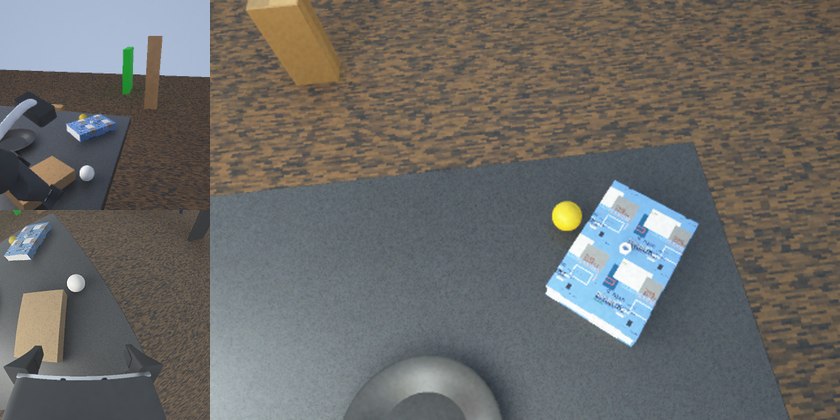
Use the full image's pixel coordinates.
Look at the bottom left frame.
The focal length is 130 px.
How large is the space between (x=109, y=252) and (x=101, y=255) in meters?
0.09

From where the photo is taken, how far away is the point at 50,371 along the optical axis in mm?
255

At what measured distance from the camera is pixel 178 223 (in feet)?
4.84

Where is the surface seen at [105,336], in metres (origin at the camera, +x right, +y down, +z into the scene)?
(0.002, 0.046, 0.280)

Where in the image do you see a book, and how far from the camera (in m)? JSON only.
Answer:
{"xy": [28, 243], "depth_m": 0.346}

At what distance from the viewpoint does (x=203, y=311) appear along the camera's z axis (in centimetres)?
104.5

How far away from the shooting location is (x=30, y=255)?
347 mm

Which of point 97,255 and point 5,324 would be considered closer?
point 5,324

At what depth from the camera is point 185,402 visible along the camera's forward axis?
0.80m

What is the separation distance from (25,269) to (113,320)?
32.0 centimetres

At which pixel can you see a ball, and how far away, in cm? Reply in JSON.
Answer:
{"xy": [76, 283], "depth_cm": 27.7}

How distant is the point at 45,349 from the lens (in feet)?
0.78

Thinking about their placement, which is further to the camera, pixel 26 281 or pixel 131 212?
pixel 131 212

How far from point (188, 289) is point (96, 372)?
126.6cm

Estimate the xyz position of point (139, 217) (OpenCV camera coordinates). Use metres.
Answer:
(0.555, -1.367, 1.481)

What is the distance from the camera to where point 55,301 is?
27.0 centimetres

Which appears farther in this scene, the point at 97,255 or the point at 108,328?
the point at 97,255

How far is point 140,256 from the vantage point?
122.9 centimetres

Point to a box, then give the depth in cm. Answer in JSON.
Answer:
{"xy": [42, 324], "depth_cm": 25.5}

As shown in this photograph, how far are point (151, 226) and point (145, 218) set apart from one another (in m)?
0.23
